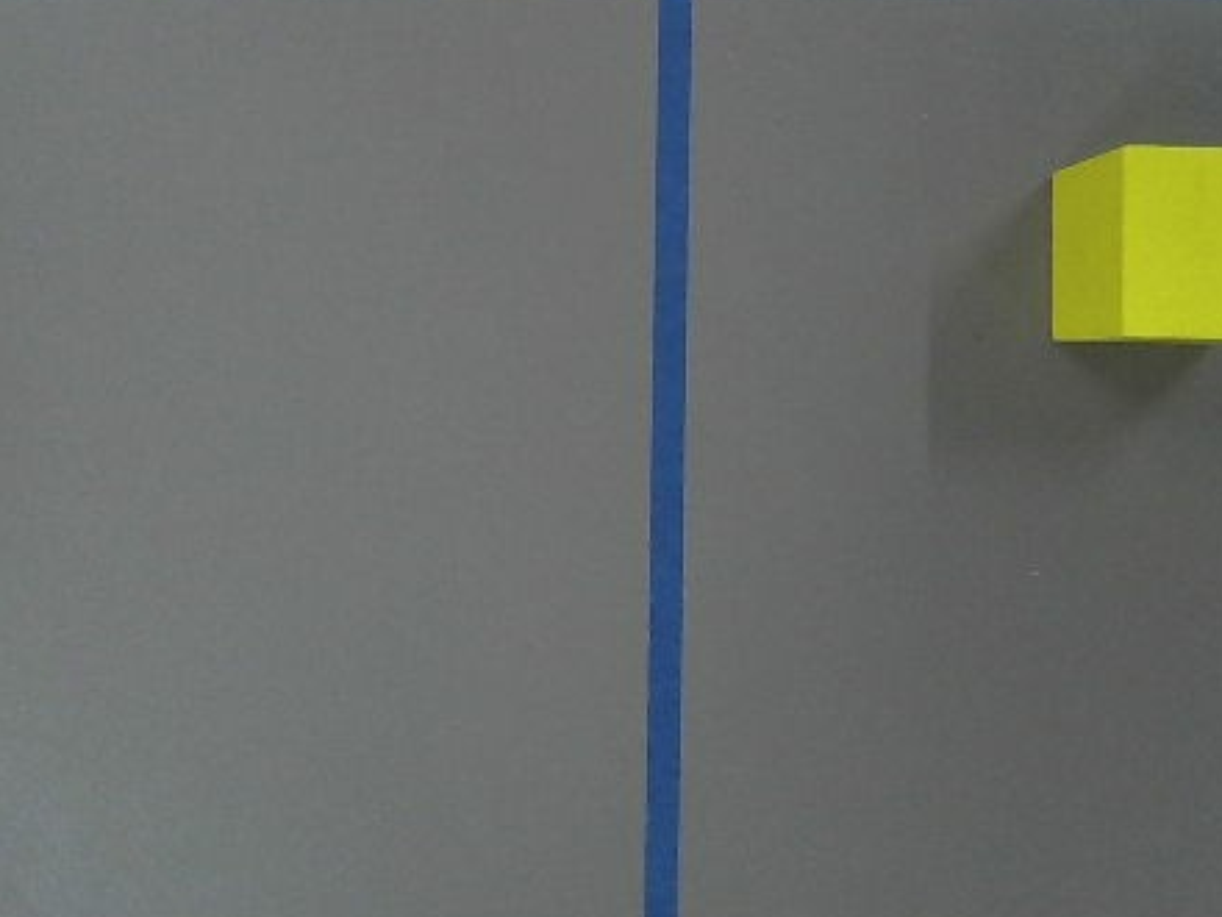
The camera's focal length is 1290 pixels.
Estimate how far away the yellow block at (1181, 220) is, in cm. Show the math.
Actual span ≈ 5.0 cm
Edges: (1181, 148), (1181, 340)
Span in pixels = 340 − 148 = 192 px
Depth = focal length × actual span / span in pixels = 1290 × 5.0 / 192 = 33.6 cm
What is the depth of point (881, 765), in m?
0.382
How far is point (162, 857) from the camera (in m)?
0.380
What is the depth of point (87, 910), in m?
0.380
